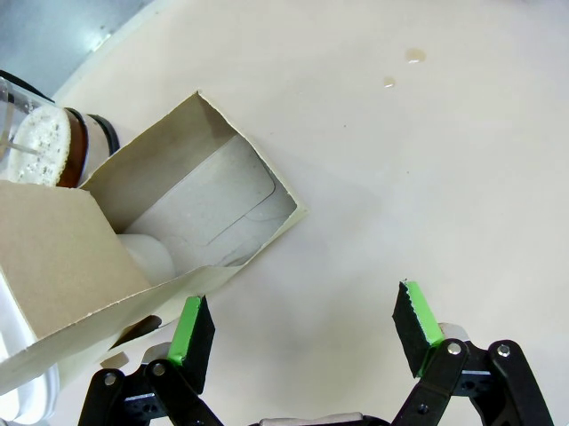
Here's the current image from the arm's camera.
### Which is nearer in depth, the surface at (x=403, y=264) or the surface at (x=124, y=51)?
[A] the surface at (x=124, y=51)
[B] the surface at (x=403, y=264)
B

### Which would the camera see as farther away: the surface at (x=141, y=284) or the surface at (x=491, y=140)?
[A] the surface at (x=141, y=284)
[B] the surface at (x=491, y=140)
B

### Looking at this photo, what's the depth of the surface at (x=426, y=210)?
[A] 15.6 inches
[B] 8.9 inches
B

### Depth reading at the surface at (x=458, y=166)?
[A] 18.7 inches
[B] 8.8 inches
B

